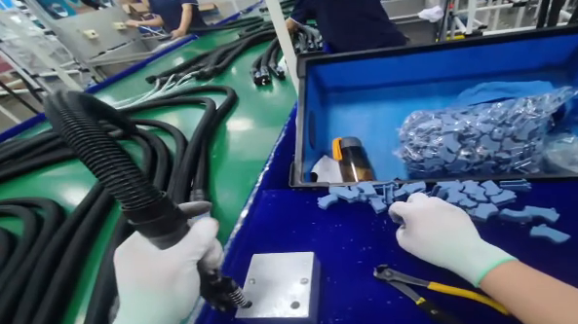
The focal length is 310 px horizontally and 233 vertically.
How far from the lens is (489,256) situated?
307 mm

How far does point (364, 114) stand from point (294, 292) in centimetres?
58.8

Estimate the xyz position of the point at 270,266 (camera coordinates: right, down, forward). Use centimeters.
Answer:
(-2.5, 18.3, 39.7)

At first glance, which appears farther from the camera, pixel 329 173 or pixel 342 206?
pixel 329 173

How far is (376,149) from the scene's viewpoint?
2.414 ft

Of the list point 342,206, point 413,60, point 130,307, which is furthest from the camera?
point 413,60

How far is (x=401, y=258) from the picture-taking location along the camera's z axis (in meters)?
0.40

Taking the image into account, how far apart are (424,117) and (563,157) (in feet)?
0.93

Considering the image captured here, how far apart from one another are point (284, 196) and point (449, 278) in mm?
339

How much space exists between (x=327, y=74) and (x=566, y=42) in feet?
1.71

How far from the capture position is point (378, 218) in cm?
48.1

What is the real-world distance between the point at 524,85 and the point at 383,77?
30.2cm

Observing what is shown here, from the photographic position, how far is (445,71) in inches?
28.73

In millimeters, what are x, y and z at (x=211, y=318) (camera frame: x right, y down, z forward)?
(-105, 284, 407)

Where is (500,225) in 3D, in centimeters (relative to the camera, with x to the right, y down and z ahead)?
(31.4, 12.4, 41.1)

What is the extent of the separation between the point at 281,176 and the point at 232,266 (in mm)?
293

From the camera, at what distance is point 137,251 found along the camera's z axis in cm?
28.7

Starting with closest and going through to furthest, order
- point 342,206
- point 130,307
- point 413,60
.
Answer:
point 130,307, point 342,206, point 413,60

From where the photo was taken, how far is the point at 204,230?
299mm

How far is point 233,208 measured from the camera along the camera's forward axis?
0.70 meters

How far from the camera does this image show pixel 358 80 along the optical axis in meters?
0.77
